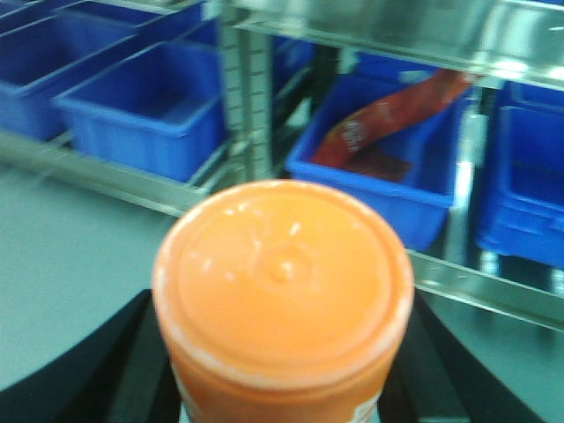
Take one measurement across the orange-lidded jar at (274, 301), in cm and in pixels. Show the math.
Actual size: about 5.1 cm
Opposite edges: (153, 301), (412, 301)
Size in the image = 412 - 153 = 259 px
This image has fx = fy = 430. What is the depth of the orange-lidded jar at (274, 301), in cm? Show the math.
Distance = focal length * actual size / size in the image = 430 * 5.1 / 259 = 8.5 cm
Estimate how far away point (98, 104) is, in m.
1.265
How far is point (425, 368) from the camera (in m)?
0.087
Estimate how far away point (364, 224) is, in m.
0.097
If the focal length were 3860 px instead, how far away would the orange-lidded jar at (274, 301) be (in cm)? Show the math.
Distance = focal length * actual size / size in the image = 3860 * 5.1 / 259 = 76.0 cm
